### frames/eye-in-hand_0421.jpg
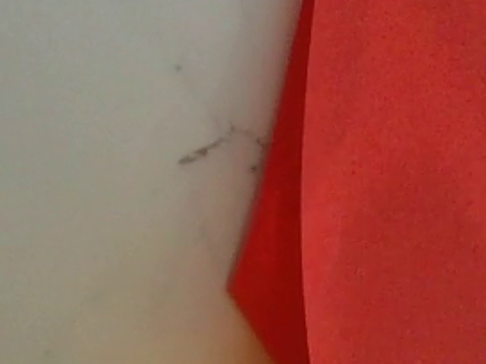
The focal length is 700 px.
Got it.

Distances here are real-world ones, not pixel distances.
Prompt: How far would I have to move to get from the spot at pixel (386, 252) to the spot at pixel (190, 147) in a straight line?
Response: 3.8 cm

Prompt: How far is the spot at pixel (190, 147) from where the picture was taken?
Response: 6.2 cm

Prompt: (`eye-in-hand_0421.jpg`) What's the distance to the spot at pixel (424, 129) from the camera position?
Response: 8.6 cm

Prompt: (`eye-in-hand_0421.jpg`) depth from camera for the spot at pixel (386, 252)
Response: 9.0 cm

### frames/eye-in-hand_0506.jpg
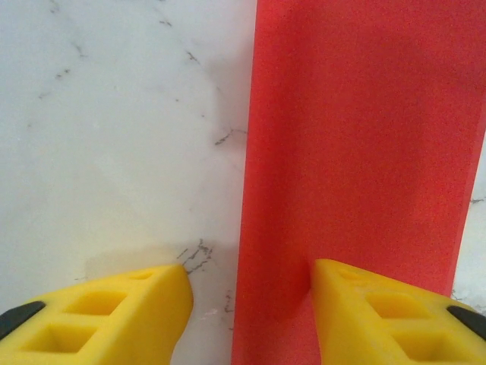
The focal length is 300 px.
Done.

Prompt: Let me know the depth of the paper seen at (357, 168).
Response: 9.4 cm

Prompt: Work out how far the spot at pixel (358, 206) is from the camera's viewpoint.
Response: 9.7 cm

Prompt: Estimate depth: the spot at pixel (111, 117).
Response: 7.5 cm

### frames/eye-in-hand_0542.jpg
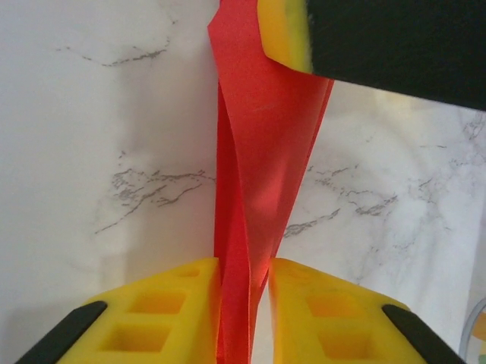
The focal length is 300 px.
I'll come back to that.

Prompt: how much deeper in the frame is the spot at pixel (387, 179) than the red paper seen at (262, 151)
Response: 5.0 cm

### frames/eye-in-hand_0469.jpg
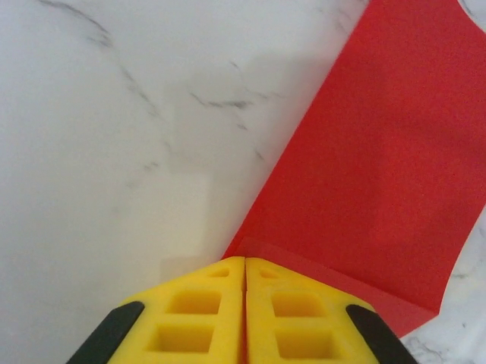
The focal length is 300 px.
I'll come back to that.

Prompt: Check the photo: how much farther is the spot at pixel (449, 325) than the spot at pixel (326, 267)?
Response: 3.4 cm

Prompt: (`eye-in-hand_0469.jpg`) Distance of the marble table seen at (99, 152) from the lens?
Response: 7.4 cm

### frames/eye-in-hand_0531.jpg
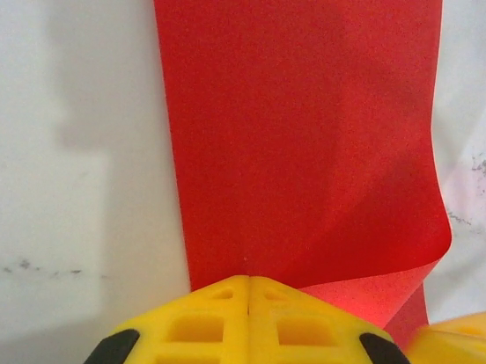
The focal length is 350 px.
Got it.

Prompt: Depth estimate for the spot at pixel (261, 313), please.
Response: 7.0 cm

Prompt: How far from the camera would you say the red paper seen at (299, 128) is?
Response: 9.3 cm

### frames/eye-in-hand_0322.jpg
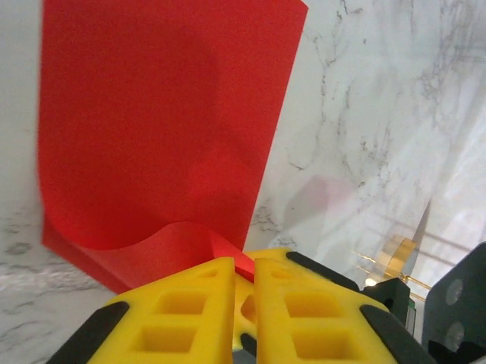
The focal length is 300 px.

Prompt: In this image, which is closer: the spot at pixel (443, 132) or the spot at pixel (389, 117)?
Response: the spot at pixel (389, 117)

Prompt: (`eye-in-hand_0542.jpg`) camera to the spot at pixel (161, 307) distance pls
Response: 7.1 cm

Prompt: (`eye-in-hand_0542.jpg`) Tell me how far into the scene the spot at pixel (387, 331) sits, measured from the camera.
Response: 5.6 cm

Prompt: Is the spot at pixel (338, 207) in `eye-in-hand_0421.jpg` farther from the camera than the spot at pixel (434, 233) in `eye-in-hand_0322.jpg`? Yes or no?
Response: no

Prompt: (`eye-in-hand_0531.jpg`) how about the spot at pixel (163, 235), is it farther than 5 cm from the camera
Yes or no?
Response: yes

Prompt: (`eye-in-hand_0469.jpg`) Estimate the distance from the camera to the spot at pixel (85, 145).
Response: 7.3 cm

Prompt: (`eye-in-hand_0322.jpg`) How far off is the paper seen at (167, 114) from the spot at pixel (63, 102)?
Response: 3.4 cm

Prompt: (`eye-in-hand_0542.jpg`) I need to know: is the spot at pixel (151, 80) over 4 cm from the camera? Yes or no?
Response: yes

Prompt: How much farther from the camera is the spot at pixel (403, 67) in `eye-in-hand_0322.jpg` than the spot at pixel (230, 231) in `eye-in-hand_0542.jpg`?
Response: 16.2 cm

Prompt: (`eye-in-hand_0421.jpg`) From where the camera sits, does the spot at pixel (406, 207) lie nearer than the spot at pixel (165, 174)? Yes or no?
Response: no

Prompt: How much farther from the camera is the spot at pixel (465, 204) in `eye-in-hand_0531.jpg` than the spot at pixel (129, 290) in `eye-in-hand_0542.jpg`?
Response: 8.0 cm

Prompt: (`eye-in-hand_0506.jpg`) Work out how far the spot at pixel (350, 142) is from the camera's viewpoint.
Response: 9.2 cm

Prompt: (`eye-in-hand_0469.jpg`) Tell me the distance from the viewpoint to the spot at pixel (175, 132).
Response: 8.0 cm

